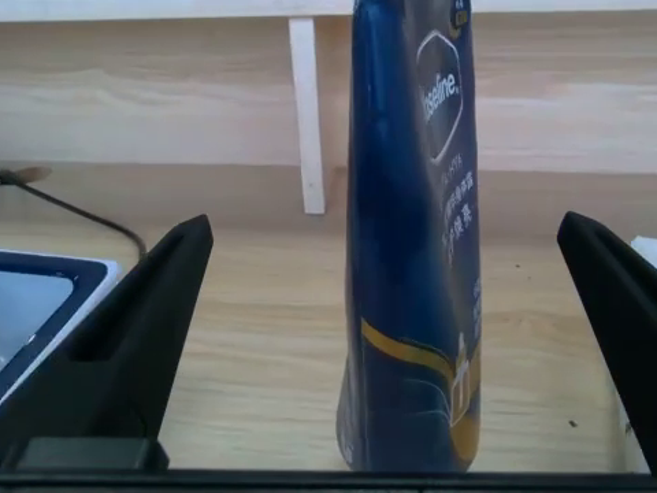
1. What distance separates the spot at (325,441) from the camera?
A: 20 cm
B: 29 cm
A
2. Find the depth of the spot at (638,67).
A: 69 cm
B: 49 cm
C: 34 cm
C
3. Quick one: how much further out is the spot at (216,88) than the spot at (255,390)?
A: 19 cm
B: 11 cm
A
4. What distance separates the spot at (78,193) from the camera?
A: 63 cm
B: 43 cm
B
5. Tell me the distance between the camera and the spot at (218,97).
A: 91 cm
B: 431 cm
C: 42 cm
D: 198 cm
C
